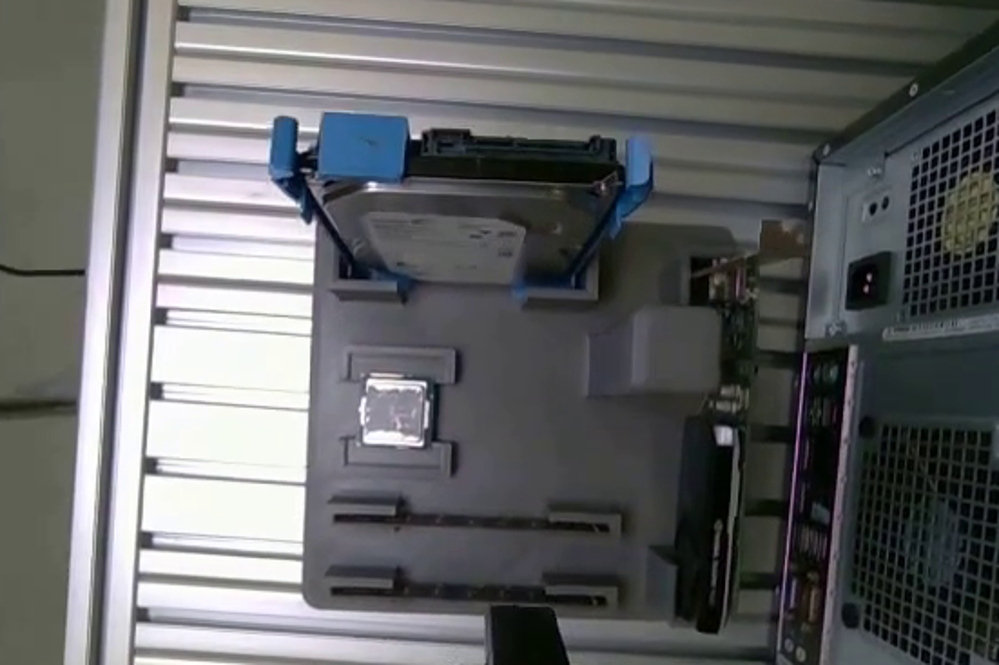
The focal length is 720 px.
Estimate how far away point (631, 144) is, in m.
0.212
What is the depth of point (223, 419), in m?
0.373
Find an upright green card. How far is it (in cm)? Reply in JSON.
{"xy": [715, 511], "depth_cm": 29.7}
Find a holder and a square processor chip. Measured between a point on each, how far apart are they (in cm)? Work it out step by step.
Holder: pixel (506, 444), depth ≈ 36.7 cm
Square processor chip: pixel (394, 414), depth ≈ 35.5 cm
Difference across the image ≈ 5.8 cm
Depth difference = 36.7 − 35.5 = 1.2 cm
Total distance = √(difference across the image² + depth difference²) = √(5.8² + 1.2²) = 5.9 cm
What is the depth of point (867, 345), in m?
0.311
